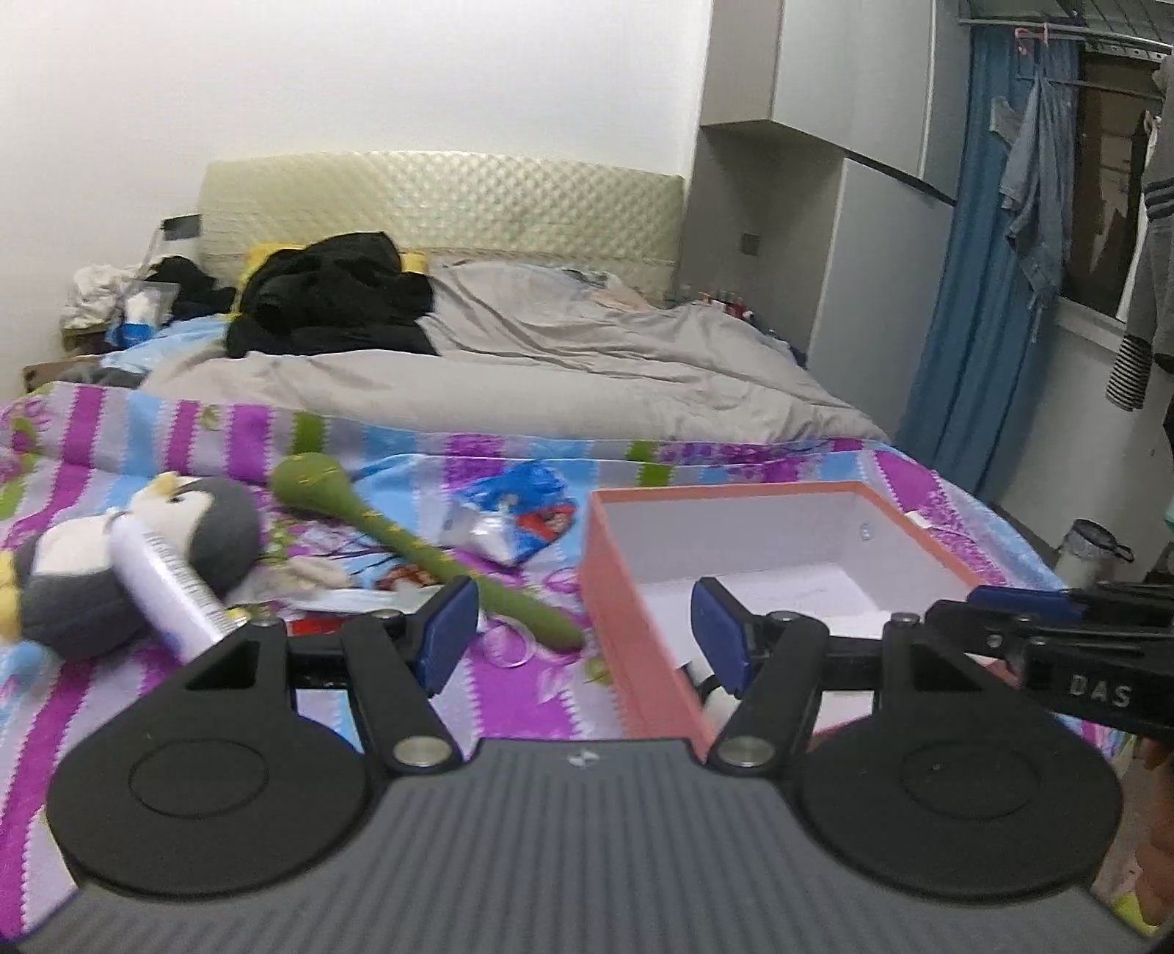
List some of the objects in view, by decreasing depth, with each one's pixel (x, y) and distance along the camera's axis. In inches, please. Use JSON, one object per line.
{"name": "cream padded headboard", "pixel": [626, 223], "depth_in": 80.5}
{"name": "blue curtain", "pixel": [974, 396], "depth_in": 78.6}
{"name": "gray cabinet", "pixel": [841, 257], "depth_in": 73.9}
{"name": "gray cabinet", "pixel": [883, 82], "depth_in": 60.7}
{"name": "black clothing", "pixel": [198, 296], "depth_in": 58.8}
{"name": "gray blanket", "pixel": [535, 351], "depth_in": 44.4}
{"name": "black clothing", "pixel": [351, 291], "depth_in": 41.1}
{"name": "pink storage box", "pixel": [839, 553], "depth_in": 25.9}
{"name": "green plush massage stick", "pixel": [316, 483], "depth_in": 25.0}
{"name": "blue plastic snack bag", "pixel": [505, 519], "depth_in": 24.2}
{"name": "white cylindrical container", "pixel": [188, 617], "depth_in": 14.0}

